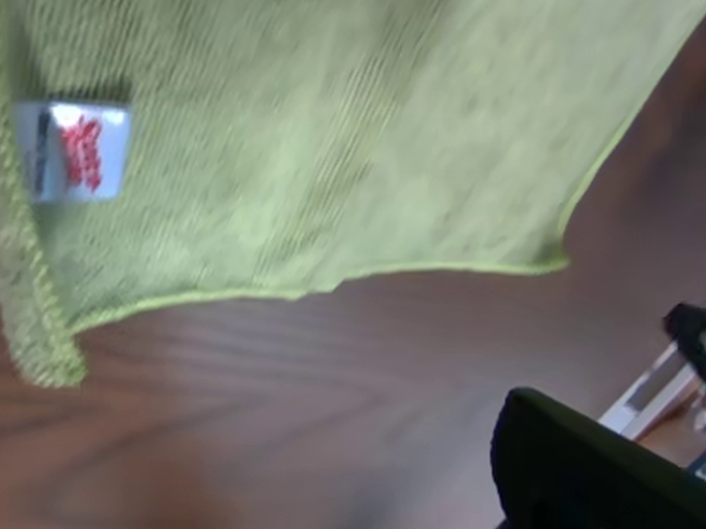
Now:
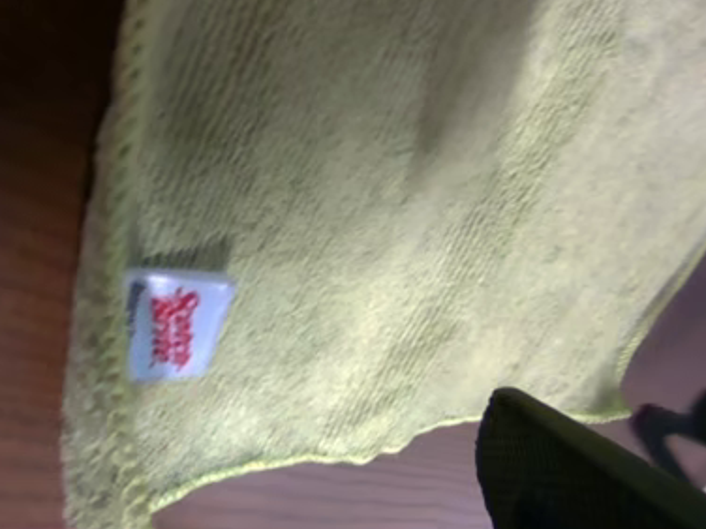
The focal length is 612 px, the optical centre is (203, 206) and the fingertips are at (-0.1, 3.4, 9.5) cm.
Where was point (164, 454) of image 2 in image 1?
[99, 277]
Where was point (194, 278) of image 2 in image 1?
[94, 108]
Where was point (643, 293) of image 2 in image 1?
[576, 149]
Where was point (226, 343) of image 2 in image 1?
[143, 176]
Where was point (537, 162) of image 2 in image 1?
[430, 5]
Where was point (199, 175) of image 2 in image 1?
[87, 16]
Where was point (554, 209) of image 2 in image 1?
[461, 58]
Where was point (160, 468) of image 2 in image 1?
[97, 289]
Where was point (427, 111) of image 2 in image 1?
out of view
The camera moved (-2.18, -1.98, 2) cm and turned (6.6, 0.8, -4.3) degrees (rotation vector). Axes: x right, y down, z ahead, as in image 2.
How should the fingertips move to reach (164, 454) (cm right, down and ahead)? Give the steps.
Same point in image 1: (99, 277)
Lens distortion: small
Corrected for the turn = (99, 277) rotated by (-6.6, -0.8, 4.3) degrees = (80, 341)
Disparity in y = 341 - 454 = -113 px
Pixels from centre = 341 - 206 = 135 px
Depth = (focal length · move down - pixels from centre · move ahead) / disparity = (612 · (-1.98) - 135 · 2) / (-113) = (-1211.76 - 270) / (-113) = -1481.76 / (-113) = 13.1 cm
Right of the camera = (x - centre x) · depth / focal length = (164 - 203) · 13.1 / 612 = -0.8 cm
Down from the camera = (y - centre y) · depth / focal length = (454 - 206) · 13.1 / 612 = 5.3 cm
Offset = (right, down, depth) - fingertips = (-0.8, 5.3, 13.1) - (-0.1, 3.4, 9.5) = (-0.7, 1.9, 3.6) cm
If I closed now, would that point be between the fingertips? no
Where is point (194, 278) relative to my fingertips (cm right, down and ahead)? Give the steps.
Same point in image 1: (94, 108)
Lens distortion: small
Corrected for the turn = (94, 108) rotated by (-6.6, -0.8, 4.3) degrees = (92, 171)
Disparity in y = 171 - 278 = -107 px
Pixels from centre = 171 - 206 = -35 px
Depth = (focal length · move down - pixels from centre · move ahead) / disparity = (612 · (-1.98) - (-35) · 2) / (-107) = (-1211.76 - (-70)) / (-107) = -1141.76 / (-107) = 10.7 cm
Right of the camera = (x - centre x) · depth / focal length = (194 - 203) · 10.7 / 612 = -0.2 cm
Down from the camera = (y - centre y) · depth / focal length = (278 - 206) · 10.7 / 612 = 1.3 cm
Offset = (right, down, depth) - fingertips = (-0.2, 1.3, 10.7) - (-0.1, 3.4, 9.5) = (-0.1, -2.1, 1.2) cm
If I closed now, would that point be between the fingertips? no
